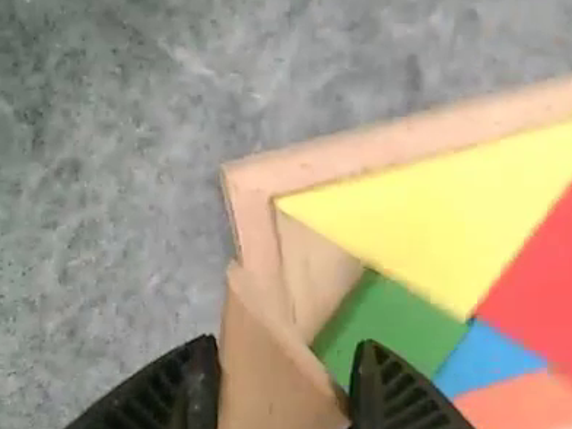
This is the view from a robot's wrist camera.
Relative to the camera, the spot at (45, 415) sits at a depth of 18.3 cm.
From where the picture was taken, the spot at (206, 0) is about 16.1 cm away.
From the lens, the spot at (108, 13) is about 15.5 cm away.
Taking depth into account, the spot at (489, 232) and the spot at (216, 275) are 8.3 cm apart.
The camera sees the spot at (489, 232) at a depth of 20.3 cm.
Looking through the camera, the spot at (349, 3) is about 17.4 cm away.
From where the picture was taken, the spot at (216, 275) is about 18.6 cm away.
The distance from the spot at (349, 3) to the spot at (45, 415) is 13.9 cm.
